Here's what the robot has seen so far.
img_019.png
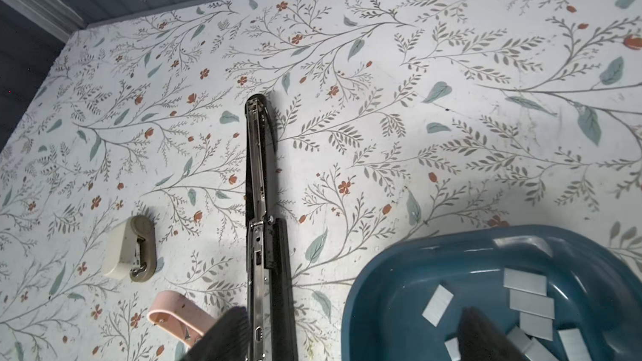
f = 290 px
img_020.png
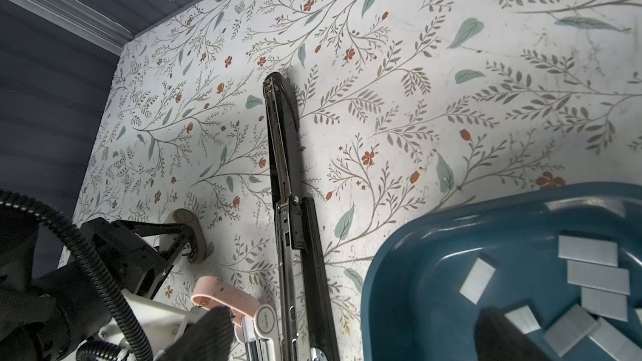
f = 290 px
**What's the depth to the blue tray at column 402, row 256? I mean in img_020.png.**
17.7 centimetres.

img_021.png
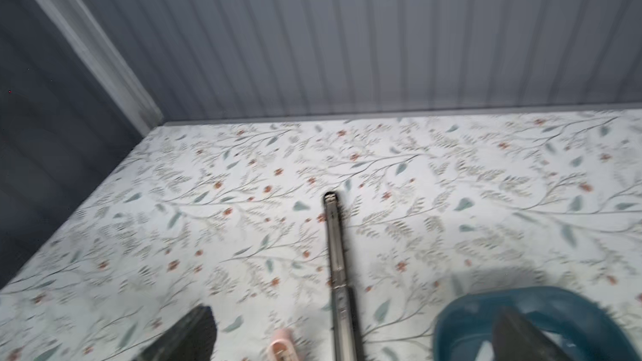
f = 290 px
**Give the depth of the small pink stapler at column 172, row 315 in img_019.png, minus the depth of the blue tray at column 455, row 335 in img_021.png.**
-8.0 centimetres.

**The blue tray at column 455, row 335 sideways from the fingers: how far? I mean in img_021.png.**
11.1 centimetres to the right.

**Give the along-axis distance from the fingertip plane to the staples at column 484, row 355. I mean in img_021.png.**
11.5 centimetres.

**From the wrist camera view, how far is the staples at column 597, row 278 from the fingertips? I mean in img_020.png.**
15.3 centimetres.

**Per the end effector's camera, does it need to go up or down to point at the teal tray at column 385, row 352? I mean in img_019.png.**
Down.

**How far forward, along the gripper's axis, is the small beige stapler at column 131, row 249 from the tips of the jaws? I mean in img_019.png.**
16.7 centimetres.

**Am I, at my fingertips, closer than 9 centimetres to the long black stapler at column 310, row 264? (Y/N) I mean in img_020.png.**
N.

